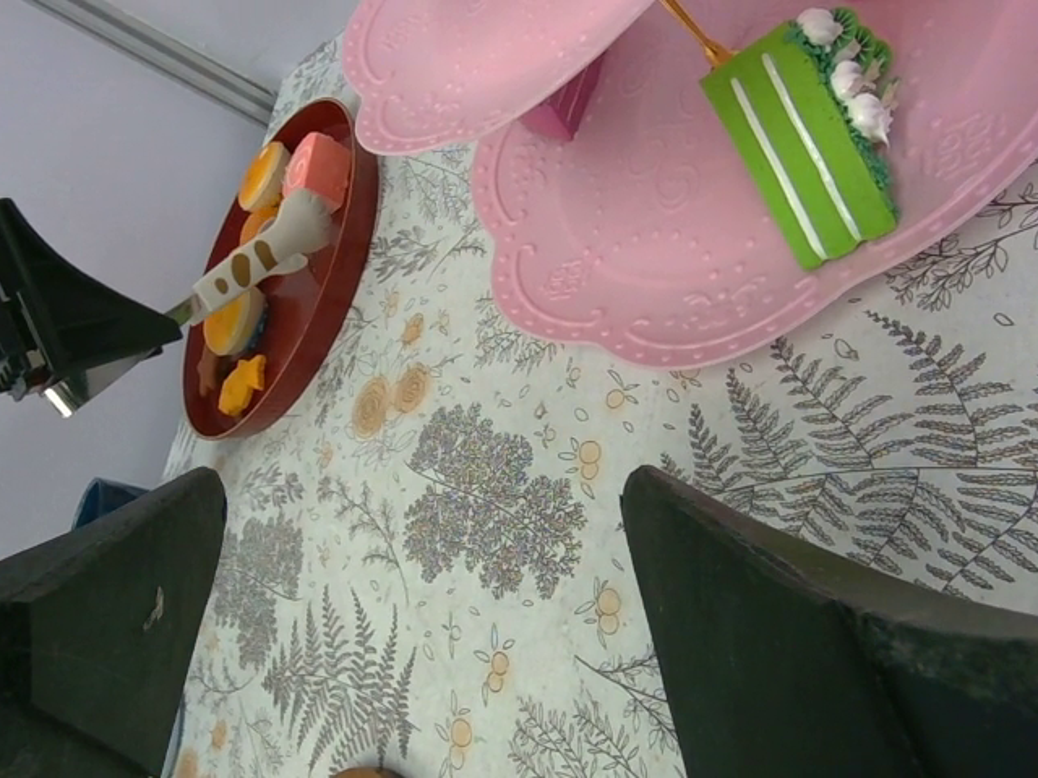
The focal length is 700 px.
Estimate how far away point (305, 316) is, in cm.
54.7
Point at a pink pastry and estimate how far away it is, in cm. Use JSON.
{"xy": [321, 161], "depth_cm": 53.2}
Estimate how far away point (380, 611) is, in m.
0.368
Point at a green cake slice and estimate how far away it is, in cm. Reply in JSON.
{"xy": [805, 120], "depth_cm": 20.9}
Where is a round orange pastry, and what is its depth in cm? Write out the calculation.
Pixel: (260, 190)
Edges: (254, 209), (277, 141)
Size in the image = √((277 - 254)² + (209 - 141)²) = 72 px
Actual size ≈ 6.5 cm
Depth = focal length · actual size / size in the image = 700 · 6.5 / 72 = 63.2 cm
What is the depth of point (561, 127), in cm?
33.7
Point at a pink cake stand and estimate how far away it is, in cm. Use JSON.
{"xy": [646, 268], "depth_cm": 28.6}
